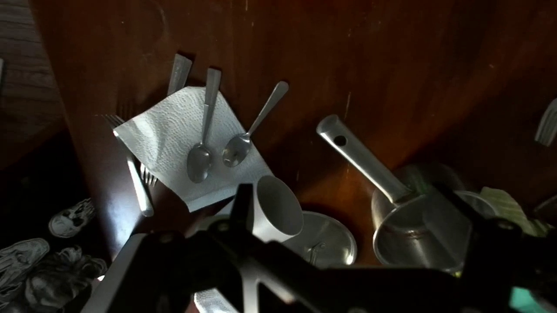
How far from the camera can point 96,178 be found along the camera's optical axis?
0.466 m

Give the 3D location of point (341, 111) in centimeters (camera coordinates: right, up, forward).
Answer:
(7.5, 5.7, 39.2)

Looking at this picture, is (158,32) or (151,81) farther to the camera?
(151,81)

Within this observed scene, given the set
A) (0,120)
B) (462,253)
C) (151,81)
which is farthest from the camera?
(0,120)

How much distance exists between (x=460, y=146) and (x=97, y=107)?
1.526 ft

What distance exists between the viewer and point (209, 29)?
342mm

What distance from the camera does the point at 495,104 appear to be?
38.0 cm

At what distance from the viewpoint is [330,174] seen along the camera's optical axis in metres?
0.447

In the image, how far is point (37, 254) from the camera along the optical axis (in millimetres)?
495

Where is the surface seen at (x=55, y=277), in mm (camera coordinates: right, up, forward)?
(-355, -187, 503)

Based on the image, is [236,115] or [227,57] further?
[236,115]

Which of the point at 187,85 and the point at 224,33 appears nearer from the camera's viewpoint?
the point at 224,33

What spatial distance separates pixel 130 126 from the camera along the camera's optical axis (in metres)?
0.398

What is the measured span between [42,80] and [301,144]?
4.194ft

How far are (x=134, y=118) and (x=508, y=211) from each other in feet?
1.665

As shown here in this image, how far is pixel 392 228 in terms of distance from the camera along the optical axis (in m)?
0.487

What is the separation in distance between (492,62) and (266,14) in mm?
253

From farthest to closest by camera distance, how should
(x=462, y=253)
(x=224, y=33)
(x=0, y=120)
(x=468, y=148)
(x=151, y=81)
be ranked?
1. (x=0, y=120)
2. (x=468, y=148)
3. (x=151, y=81)
4. (x=224, y=33)
5. (x=462, y=253)

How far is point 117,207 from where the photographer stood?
0.499m

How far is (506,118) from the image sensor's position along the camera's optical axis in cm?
39.1

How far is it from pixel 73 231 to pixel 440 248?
581 mm

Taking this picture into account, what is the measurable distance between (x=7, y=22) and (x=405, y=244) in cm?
144.6

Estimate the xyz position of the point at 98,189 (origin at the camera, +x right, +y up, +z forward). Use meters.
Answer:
(-0.273, -0.047, 0.479)
